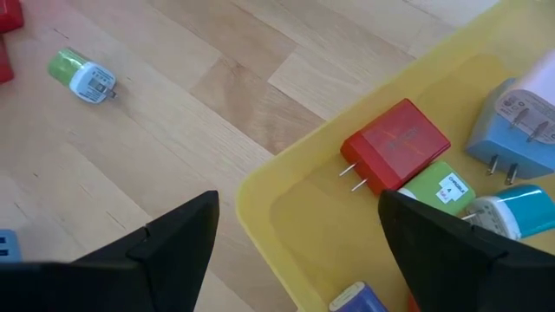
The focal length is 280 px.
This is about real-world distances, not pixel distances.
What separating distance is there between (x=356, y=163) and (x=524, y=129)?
0.341ft

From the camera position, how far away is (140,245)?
63 millimetres

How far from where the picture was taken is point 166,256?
0.07 m

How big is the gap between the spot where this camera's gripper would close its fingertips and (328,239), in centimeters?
10.0

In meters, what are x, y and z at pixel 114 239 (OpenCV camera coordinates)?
(-0.120, 0.061, 0.203)

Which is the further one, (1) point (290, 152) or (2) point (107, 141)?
(2) point (107, 141)

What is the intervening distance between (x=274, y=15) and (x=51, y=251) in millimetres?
263

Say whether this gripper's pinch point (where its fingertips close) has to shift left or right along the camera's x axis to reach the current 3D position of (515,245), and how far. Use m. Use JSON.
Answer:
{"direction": "right", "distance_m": 0.043}

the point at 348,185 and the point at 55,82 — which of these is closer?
the point at 348,185

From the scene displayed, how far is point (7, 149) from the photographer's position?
0.23m

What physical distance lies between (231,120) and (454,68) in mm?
190

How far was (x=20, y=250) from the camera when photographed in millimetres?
204

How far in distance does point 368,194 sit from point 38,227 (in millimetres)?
247

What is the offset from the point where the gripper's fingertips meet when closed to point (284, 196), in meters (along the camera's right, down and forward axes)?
(-0.006, 0.011, 0.098)

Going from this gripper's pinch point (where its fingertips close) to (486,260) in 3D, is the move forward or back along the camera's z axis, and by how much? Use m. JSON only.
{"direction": "back", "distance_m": 0.051}

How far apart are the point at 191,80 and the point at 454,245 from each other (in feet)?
0.74

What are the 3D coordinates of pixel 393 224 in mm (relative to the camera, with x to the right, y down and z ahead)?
(39, 23, 95)

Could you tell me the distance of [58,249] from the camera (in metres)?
0.20

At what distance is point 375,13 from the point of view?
25.3cm

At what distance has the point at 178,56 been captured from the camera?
248mm

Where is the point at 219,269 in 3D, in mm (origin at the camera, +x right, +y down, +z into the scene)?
(-40, 79, 194)

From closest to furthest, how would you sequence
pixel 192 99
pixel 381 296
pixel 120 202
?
1. pixel 381 296
2. pixel 120 202
3. pixel 192 99

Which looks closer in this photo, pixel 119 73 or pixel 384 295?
pixel 384 295

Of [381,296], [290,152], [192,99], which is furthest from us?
[192,99]

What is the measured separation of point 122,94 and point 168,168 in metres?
0.08

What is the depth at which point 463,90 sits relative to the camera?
225 millimetres

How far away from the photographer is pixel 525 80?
16.8cm
